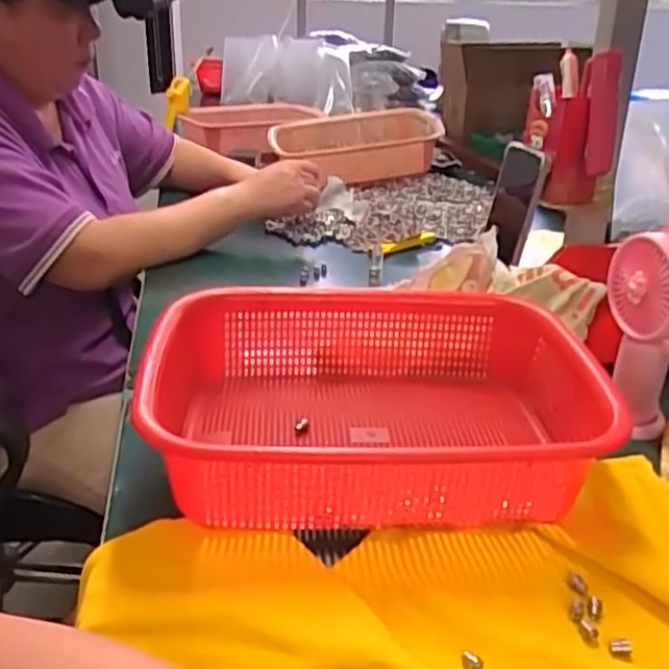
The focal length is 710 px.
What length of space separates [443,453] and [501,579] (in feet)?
0.266

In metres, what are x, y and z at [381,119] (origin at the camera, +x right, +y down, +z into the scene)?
(0.088, -0.399, 1.327)

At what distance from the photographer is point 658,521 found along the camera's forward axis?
0.419 metres

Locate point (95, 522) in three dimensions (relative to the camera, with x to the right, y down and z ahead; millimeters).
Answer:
(-305, 240, 908)

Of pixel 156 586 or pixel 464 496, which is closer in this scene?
pixel 156 586

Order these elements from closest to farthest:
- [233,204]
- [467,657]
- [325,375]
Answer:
[467,657], [325,375], [233,204]

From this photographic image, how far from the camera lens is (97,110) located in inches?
39.81

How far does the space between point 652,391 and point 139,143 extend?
820 millimetres

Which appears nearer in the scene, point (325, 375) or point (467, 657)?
point (467, 657)

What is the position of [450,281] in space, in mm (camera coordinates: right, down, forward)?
(97, -44, 595)

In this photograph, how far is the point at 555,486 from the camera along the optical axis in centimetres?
41.2

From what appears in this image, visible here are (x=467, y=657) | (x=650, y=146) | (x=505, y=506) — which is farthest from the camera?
(x=650, y=146)

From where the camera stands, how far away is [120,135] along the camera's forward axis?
106.0 cm

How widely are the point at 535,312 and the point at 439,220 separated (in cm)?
49.7

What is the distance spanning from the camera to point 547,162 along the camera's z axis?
2.100ft

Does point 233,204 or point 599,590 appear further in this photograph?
point 233,204

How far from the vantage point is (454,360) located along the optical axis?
0.571 meters

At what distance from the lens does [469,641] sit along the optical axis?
0.342 metres

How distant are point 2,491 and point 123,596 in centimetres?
64.6

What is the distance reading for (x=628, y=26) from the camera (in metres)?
0.581

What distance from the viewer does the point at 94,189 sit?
94.2 centimetres

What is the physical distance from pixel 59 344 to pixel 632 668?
0.822 m

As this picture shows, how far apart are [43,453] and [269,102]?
3.180 ft
